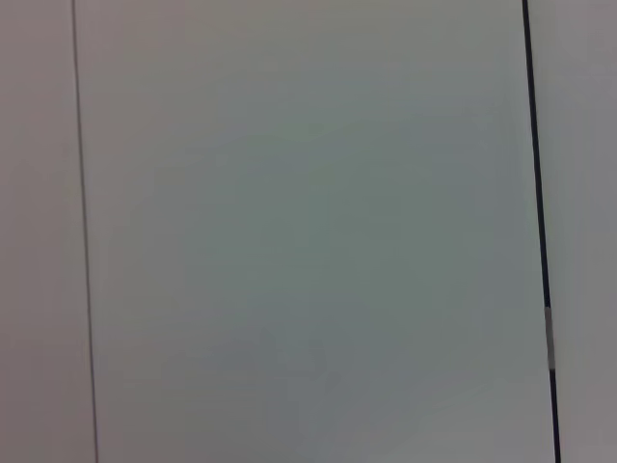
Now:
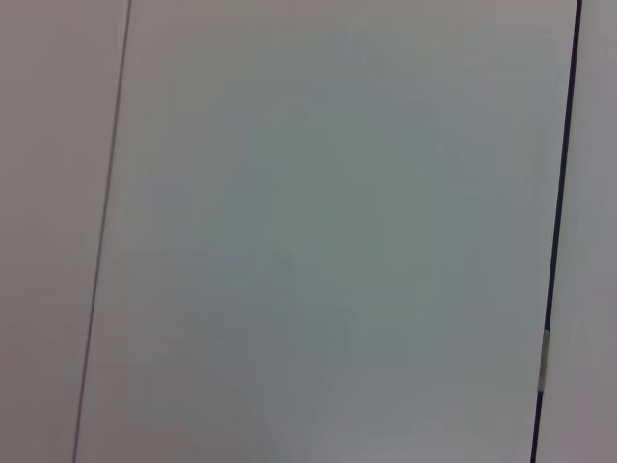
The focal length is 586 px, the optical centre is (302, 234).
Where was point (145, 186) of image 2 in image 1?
[122, 228]
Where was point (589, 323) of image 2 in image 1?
[589, 293]
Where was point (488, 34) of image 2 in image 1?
[435, 16]
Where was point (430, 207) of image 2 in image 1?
[408, 202]
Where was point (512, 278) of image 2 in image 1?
[503, 260]
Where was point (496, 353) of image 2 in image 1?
[500, 339]
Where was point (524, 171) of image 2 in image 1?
[496, 149]
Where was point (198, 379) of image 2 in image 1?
[208, 413]
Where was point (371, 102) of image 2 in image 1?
[331, 106]
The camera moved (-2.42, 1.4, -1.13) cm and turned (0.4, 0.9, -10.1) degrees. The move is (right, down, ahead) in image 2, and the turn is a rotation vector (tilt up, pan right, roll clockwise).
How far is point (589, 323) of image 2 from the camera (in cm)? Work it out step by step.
Same point in image 1: (589, 293)
Lens distortion: small
Corrected for the turn = (589, 293) rotated by (-0.4, -0.9, 10.1) degrees = (563, 345)
Disparity in x = 563 - 589 = -26 px
Pixels from centre = 563 - 302 = 261 px
Depth = (focal length * move right - pixels from centre * move ahead) / disparity = (586 * (-2.42) - 261 * (-1.13)) / (-26) = (-1418.12 - (-294.93)) / (-26) = -1123.19 / (-26) = 43.2 cm
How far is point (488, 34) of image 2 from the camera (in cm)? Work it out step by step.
Same point in image 1: (435, 16)
Lens distortion: small
Corrected for the turn = (435, 16) rotated by (-0.4, -0.9, 10.1) degrees = (461, 47)
Disparity in x = 461 - 488 = -27 px
Pixels from centre = 461 - 302 = 159 px
Depth = (focal length * move right - pixels from centre * move ahead) / disparity = (586 * (-2.42) - 159 * (-1.13)) / (-27) = (-1418.12 - (-179.67)) / (-27) = -1238.45 / (-27) = 45.9 cm
